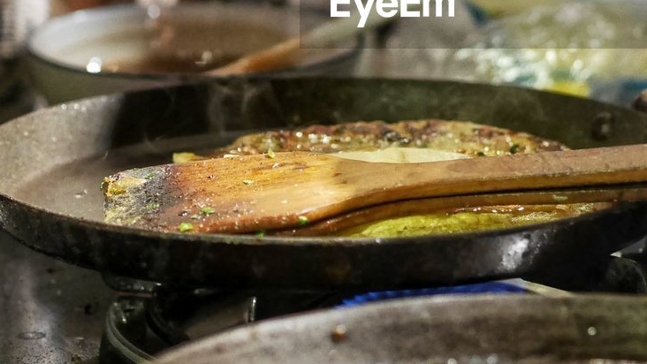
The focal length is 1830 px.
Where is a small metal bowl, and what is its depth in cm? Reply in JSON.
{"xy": [155, 29], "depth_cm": 90.9}
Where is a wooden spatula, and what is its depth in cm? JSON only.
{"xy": [381, 184], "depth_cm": 64.8}
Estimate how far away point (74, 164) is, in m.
0.736
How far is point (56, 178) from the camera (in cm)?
72.4
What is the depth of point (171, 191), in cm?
64.9
